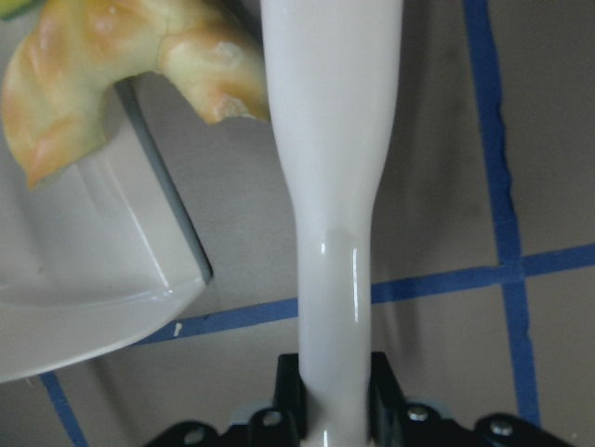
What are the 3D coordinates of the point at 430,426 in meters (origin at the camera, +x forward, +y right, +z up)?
(0.108, 0.033, -0.051)

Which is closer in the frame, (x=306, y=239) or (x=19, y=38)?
(x=306, y=239)

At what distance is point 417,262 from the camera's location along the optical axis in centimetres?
18.8

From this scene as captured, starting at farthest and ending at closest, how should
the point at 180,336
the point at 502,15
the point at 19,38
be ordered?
the point at 180,336 > the point at 19,38 > the point at 502,15

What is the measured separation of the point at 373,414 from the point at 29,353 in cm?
15.3

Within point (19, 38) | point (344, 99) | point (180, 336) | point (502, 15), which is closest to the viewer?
point (344, 99)

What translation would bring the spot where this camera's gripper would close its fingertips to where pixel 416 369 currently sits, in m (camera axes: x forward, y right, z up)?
(0.044, 0.043, -0.010)

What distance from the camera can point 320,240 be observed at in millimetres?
127

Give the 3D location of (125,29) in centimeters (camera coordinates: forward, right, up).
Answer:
(15.3, -6.2, 7.0)

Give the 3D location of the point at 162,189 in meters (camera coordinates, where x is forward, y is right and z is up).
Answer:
(0.189, -0.060, 0.016)

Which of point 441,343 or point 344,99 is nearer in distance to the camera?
point 344,99

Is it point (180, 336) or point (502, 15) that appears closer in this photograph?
point (502, 15)

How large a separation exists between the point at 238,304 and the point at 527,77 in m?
0.154

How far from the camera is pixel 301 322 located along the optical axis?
0.135 meters

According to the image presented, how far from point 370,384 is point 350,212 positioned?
0.058 metres

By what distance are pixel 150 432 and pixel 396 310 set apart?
0.151 meters

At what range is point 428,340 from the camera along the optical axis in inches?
7.82

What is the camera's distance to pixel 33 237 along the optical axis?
0.203 meters

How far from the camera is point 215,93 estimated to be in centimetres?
15.3

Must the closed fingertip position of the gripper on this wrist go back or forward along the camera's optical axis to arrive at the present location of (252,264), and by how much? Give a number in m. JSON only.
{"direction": "forward", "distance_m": 0.037}

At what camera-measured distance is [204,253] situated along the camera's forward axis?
200 millimetres

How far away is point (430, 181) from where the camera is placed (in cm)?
17.6

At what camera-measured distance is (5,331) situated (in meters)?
0.204

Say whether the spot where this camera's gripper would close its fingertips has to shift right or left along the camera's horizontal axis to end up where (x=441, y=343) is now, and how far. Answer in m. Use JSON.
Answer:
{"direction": "right", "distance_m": 0.053}

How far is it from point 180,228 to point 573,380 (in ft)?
0.628

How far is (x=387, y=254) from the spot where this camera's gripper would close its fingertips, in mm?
59

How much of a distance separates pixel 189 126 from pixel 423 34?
0.325 ft
